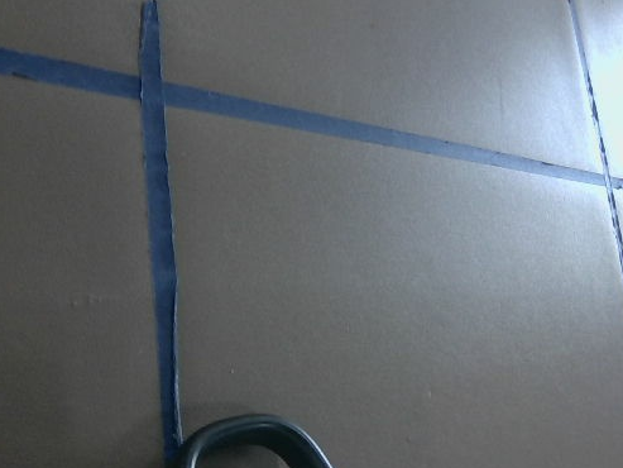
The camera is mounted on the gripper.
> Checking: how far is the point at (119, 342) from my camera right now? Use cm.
20.0cm
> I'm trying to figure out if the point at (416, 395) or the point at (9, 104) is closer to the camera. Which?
the point at (9, 104)
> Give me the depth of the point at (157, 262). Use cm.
21.5cm
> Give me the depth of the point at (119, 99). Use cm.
21.8cm
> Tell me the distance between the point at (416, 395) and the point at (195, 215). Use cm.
14.3cm
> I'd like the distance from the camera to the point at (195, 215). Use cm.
22.9cm
